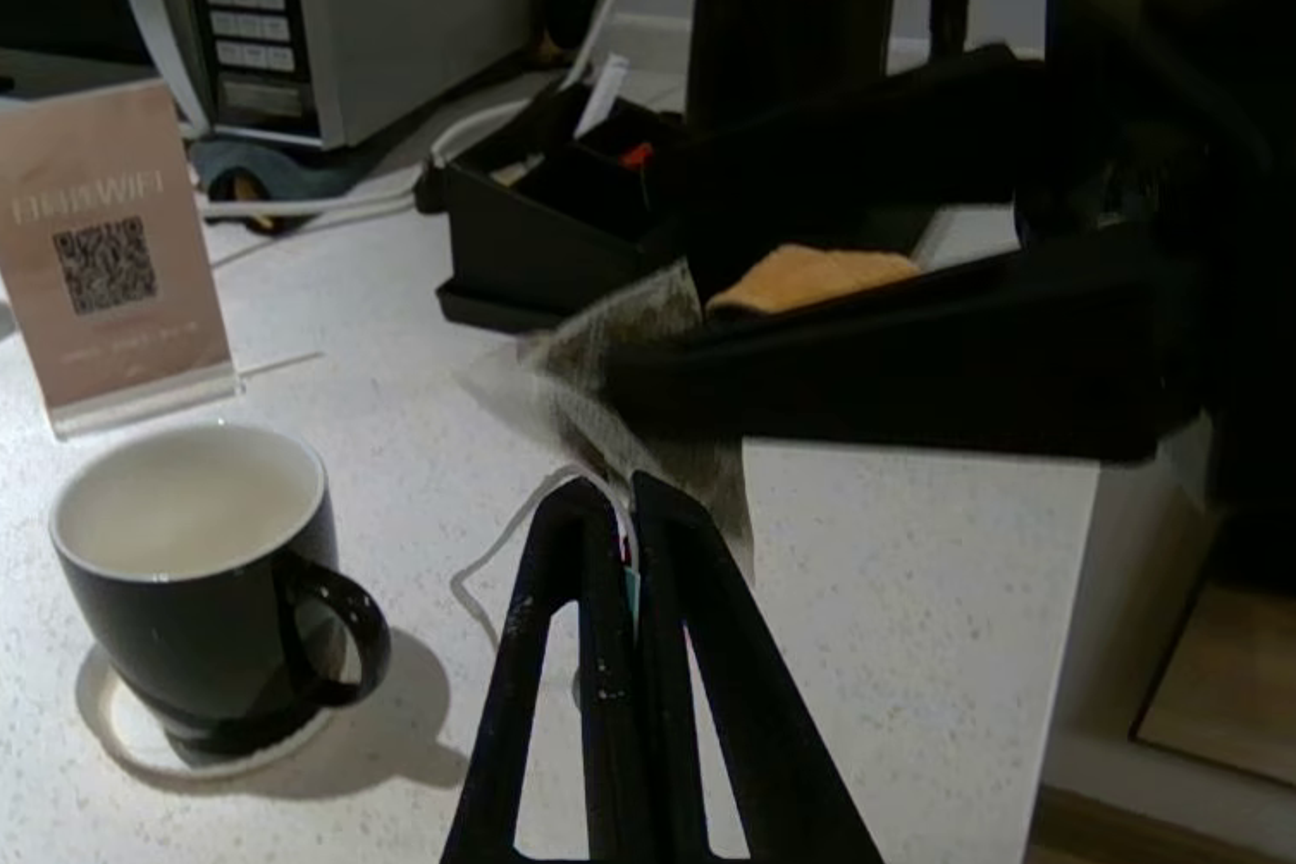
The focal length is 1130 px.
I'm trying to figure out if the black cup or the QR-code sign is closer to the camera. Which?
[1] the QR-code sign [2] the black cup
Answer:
2
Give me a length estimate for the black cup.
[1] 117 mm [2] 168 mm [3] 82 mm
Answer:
1
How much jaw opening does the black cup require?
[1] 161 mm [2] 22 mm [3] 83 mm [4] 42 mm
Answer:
3
